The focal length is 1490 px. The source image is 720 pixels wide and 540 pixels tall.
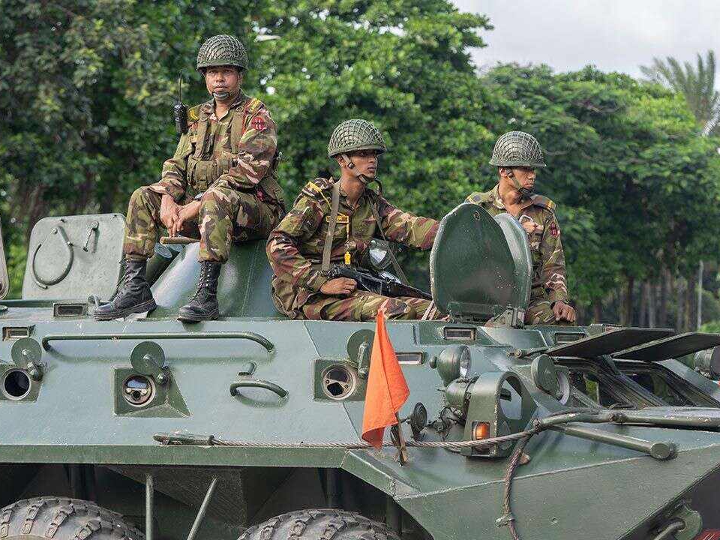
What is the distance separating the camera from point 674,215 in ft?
103

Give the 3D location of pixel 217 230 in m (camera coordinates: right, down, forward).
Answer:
(-0.80, -0.22, 8.37)

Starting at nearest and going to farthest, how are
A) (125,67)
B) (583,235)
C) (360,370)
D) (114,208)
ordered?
1. (360,370)
2. (125,67)
3. (114,208)
4. (583,235)

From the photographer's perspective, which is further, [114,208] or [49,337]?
[114,208]

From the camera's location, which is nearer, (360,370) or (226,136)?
(360,370)

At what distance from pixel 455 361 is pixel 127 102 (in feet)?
38.6

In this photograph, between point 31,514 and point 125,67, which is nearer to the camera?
point 31,514

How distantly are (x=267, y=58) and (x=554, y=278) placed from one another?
40.0 ft

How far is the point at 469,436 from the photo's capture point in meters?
6.84

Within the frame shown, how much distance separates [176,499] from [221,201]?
1.73 meters

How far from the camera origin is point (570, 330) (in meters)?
8.33

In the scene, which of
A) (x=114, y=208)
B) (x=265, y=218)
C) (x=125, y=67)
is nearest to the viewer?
(x=265, y=218)

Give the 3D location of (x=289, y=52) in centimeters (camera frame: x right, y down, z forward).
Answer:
(-103, -314, 2165)

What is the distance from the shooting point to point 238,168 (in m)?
8.81

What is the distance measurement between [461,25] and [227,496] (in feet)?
58.2

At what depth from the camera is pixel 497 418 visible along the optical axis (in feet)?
22.1

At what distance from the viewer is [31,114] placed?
16.9 meters

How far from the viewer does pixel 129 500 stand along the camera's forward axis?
8023 millimetres

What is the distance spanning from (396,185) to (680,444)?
1563 cm

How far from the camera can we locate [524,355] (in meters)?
7.67

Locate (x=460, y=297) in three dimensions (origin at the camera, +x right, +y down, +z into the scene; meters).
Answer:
(0.54, 0.15, 8.04)

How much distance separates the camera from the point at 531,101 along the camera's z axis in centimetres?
2709

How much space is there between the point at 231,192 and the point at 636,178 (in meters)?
21.6
